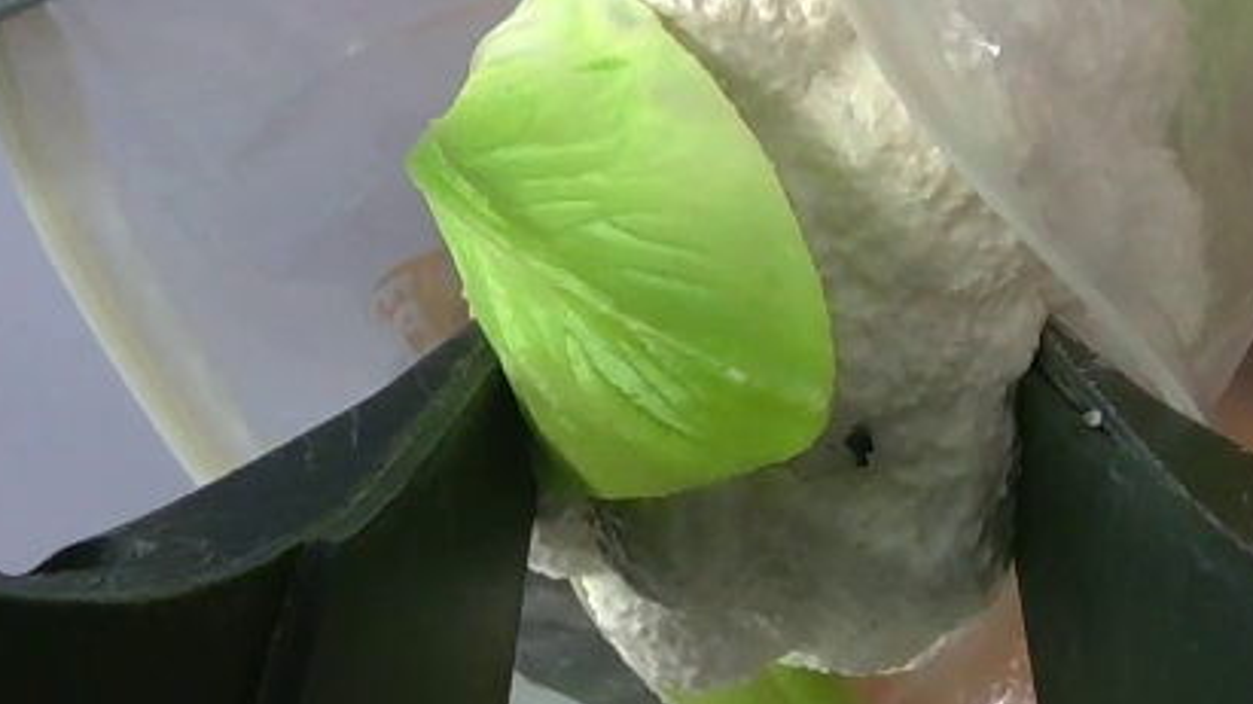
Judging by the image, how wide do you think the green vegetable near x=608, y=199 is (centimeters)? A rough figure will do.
Best guess: 3 centimeters.
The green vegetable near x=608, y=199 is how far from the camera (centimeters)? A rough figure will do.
The green vegetable near x=608, y=199 sits about 11 centimeters away.
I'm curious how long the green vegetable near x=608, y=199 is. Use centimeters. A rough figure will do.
I'd say 5 centimeters.
